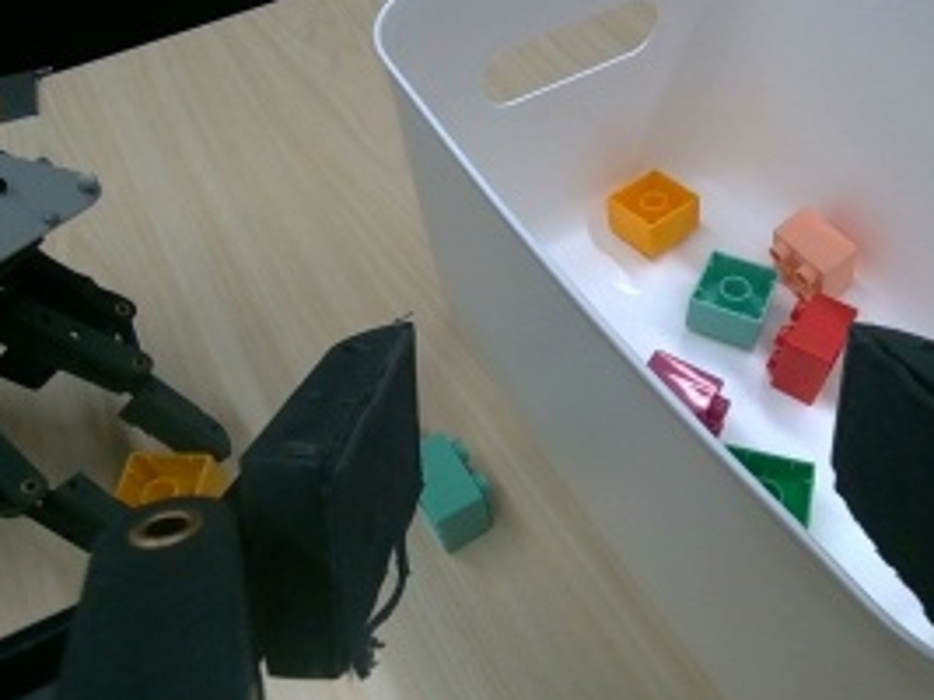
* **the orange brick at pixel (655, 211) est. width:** 4 centimetres
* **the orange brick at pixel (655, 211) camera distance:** 35 centimetres
